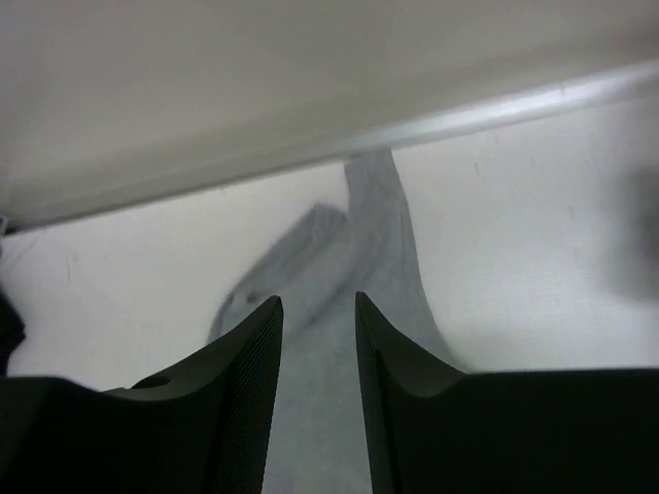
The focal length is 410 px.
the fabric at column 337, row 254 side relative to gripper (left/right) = right
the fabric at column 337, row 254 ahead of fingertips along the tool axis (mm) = 154
